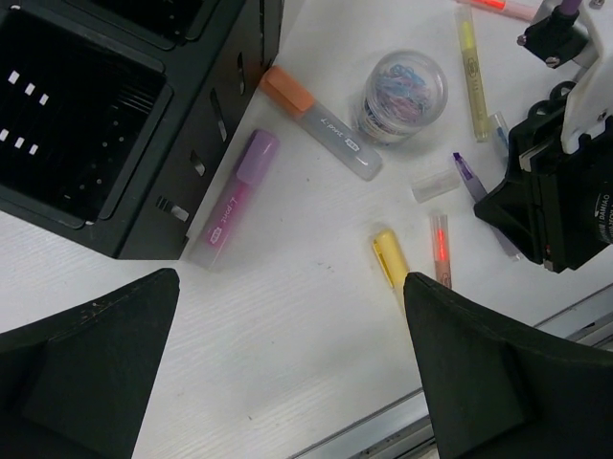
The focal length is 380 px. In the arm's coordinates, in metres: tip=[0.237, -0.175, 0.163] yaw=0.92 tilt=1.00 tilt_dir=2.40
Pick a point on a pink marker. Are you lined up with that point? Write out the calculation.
Pink marker: pixel (261, 150)
Going straight down, the gripper lands at: (269, 278)
Error right in the picture ≈ -0.009 m
Error up in the picture ≈ 0.098 m
Picture right, in the arm's axes = (cos(yaw), sin(yaw)) = (cos(0.92), sin(0.92)) = (0.606, 0.796)
Picture up, in the arm's axes = (-sin(yaw), cos(yaw)) = (-0.796, 0.606)
Move = error right × picture right + error up × picture up = -0.009 × (0.606, 0.796) + 0.098 × (-0.796, 0.606) = (-0.083, 0.052) m
Goal = tip + move = (0.237, -0.175) + (-0.083, 0.052) = (0.154, -0.123) m
Length of the move = √((-0.083)² + 0.052²) = 0.098 m
Lined up (within 0.02 m)? 0.098 ≥ 0.02, so no
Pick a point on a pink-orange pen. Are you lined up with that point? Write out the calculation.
Pink-orange pen: pixel (439, 220)
Going straight down, the gripper lands at: (269, 278)
Error right in the picture ≈ 0.141 m
Error up in the picture ≈ 0.048 m
Picture right, in the arm's axes = (cos(yaw), sin(yaw)) = (cos(0.92), sin(0.92)) = (0.606, 0.796)
Picture up, in the arm's axes = (-sin(yaw), cos(yaw)) = (-0.796, 0.606)
Move = error right × picture right + error up × picture up = 0.141 × (0.606, 0.796) + 0.048 × (-0.796, 0.606) = (0.047, 0.141) m
Goal = tip + move = (0.237, -0.175) + (0.047, 0.141) = (0.284, -0.034) m
Length of the move = √(0.047² + 0.141²) = 0.149 m
Lined up (within 0.02 m)? 0.149 ≥ 0.02, so no
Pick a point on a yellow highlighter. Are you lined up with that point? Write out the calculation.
Yellow highlighter: pixel (386, 246)
Going straight down, the gripper lands at: (269, 278)
Error right in the picture ≈ 0.089 m
Error up in the picture ≈ 0.025 m
Picture right, in the arm's axes = (cos(yaw), sin(yaw)) = (cos(0.92), sin(0.92)) = (0.606, 0.796)
Picture up, in the arm's axes = (-sin(yaw), cos(yaw)) = (-0.796, 0.606)
Move = error right × picture right + error up × picture up = 0.089 × (0.606, 0.796) + 0.025 × (-0.796, 0.606) = (0.034, 0.086) m
Goal = tip + move = (0.237, -0.175) + (0.034, 0.086) = (0.271, -0.089) m
Length of the move = √(0.034² + 0.086²) = 0.092 m
Lined up (within 0.02 m)? 0.092 ≥ 0.02, so no
